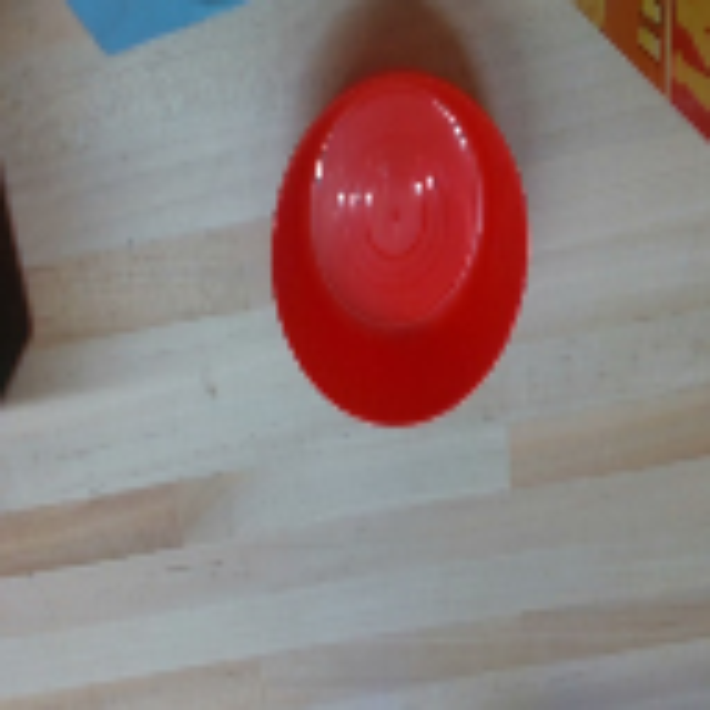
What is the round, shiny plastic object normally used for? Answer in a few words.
Holding food
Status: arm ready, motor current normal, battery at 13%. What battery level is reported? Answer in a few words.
13%
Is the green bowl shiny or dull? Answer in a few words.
The bowl is red, and shiny
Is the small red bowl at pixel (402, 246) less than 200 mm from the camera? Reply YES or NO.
NO.
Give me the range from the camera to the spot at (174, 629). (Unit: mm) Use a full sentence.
From where the picture was taken, the spot at (174, 629) is about 447 mm away.
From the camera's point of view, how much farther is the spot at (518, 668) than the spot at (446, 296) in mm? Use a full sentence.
Relative to the camera, the spot at (518, 668) is deeper than the spot at (446, 296) by 100 mm.
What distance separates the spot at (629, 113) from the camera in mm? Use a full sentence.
From the lens, the spot at (629, 113) is about 333 mm away.
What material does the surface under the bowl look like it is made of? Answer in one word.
Wood
